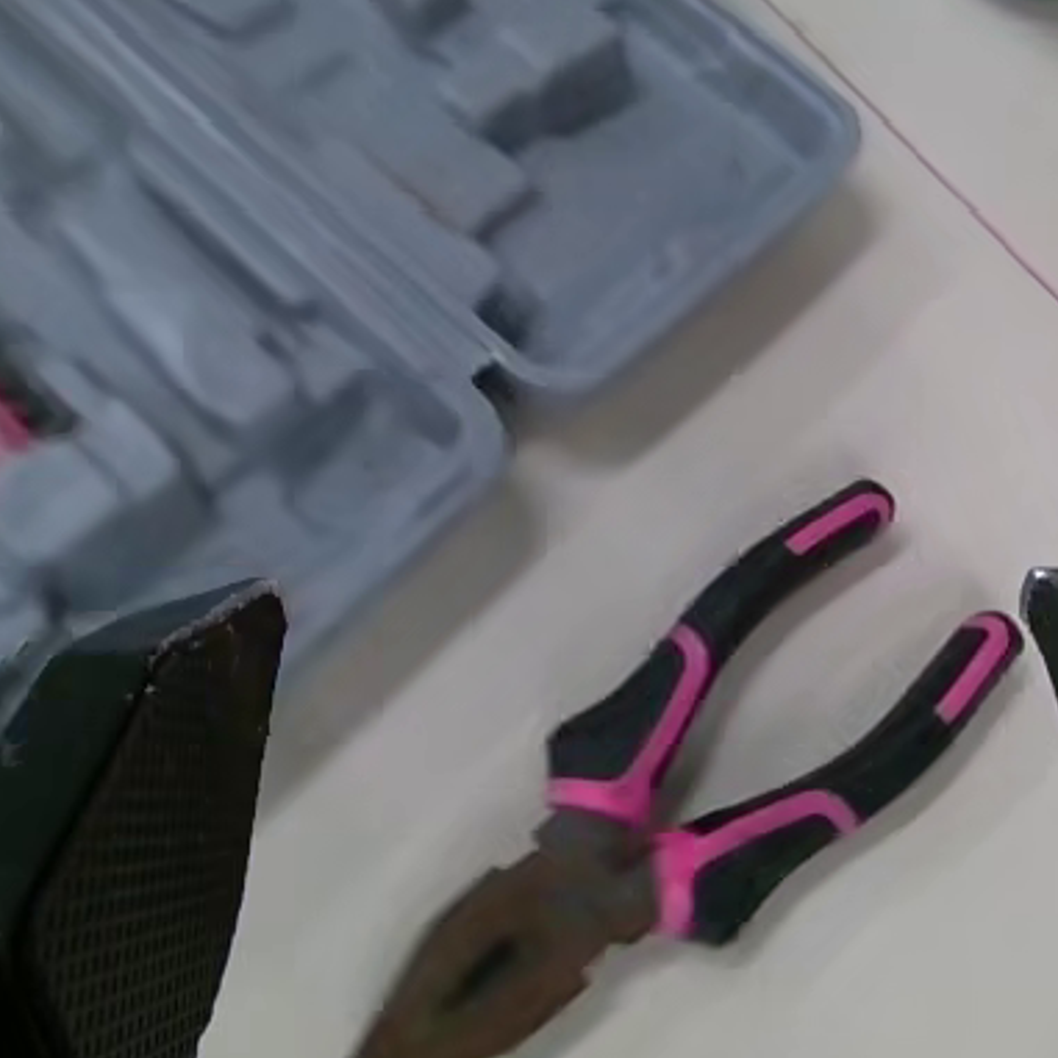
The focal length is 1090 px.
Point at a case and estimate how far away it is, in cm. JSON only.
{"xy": [217, 176], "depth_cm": 23.5}
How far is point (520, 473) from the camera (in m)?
0.242
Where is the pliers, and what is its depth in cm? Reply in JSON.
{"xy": [606, 881], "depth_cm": 19.9}
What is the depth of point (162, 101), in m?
0.236
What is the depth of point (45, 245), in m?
0.233
